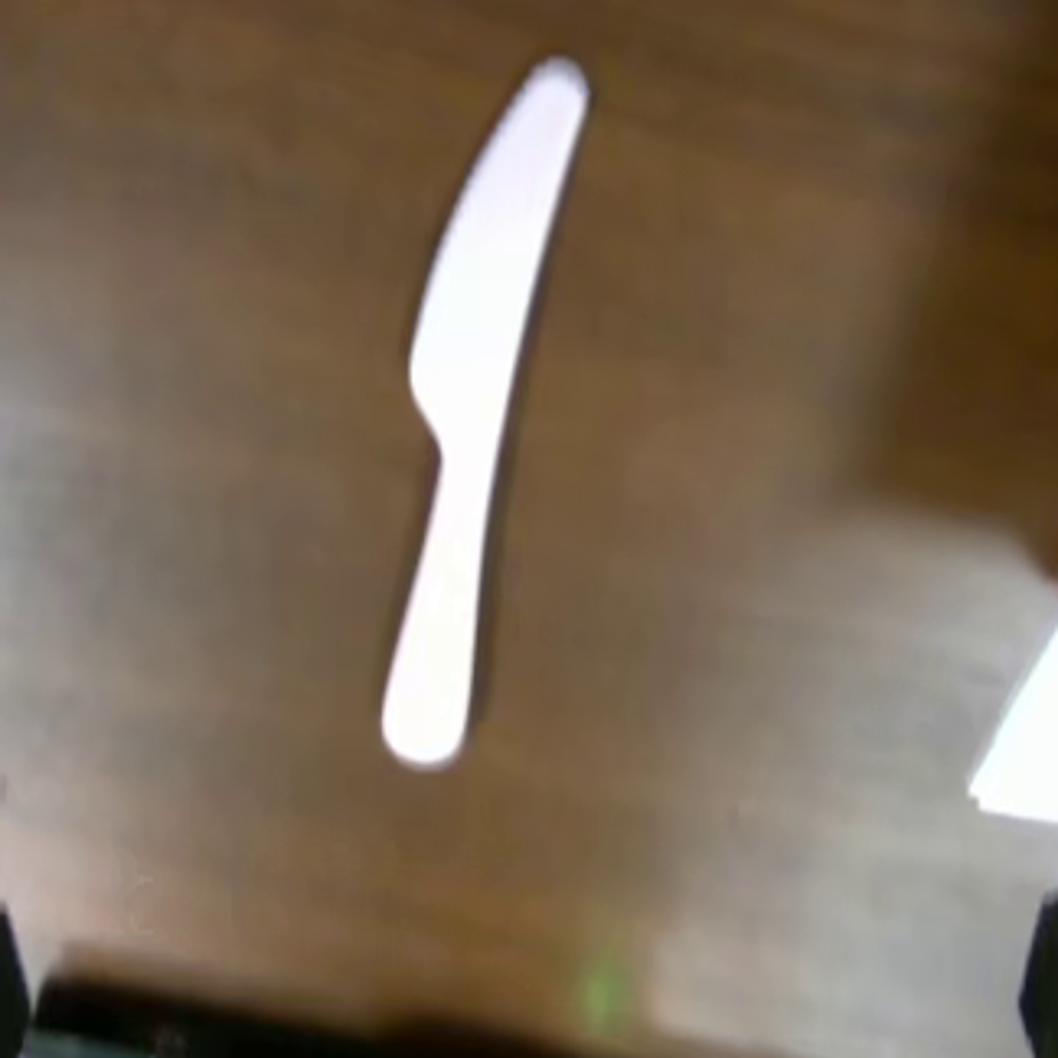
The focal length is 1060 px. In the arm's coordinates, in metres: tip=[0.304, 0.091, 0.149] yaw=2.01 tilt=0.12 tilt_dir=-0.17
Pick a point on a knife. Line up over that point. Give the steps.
Knife: at (488, 256)
Where the gripper would land: (580, 355)
Gap right in the picture ≈ -0.020 m
Gap up in the picture ≈ 0.021 m
Picture right, in the arm's axes = (cos(yaw), sin(yaw)) = (cos(2.01), sin(2.01)) = (-0.425, 0.905)
Picture up, in the arm's axes = (-sin(yaw), cos(yaw)) = (-0.905, -0.425)
Move = gap right × picture right + gap up × picture up = -0.020 × (-0.425, 0.905) + 0.021 × (-0.905, -0.425) = (-0.011, -0.027) m
New position = tip + move = (0.304, 0.091) + (-0.011, -0.027) = (0.293, 0.064) m
Distance to move = √((-0.011)² + (-0.027)²) = 0.029 m
Lined up before moving (within 0.02 m)? 0.029 ≥ 0.02, so no
